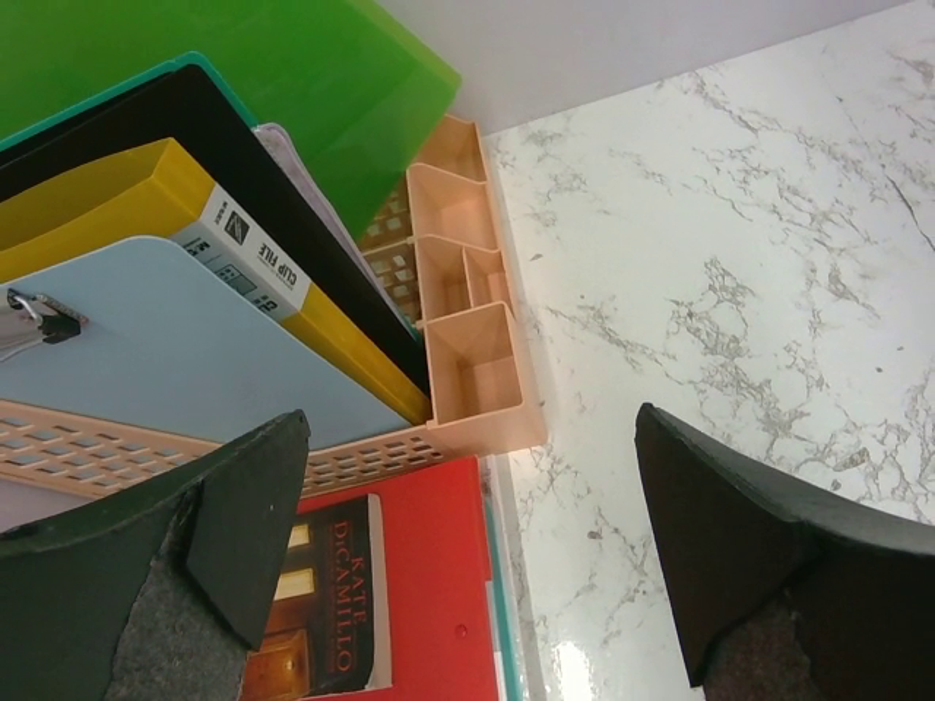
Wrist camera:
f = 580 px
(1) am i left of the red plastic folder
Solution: No.
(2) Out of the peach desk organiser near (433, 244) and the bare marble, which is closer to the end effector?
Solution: The peach desk organiser.
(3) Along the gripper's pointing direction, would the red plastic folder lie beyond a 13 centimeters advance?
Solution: No.
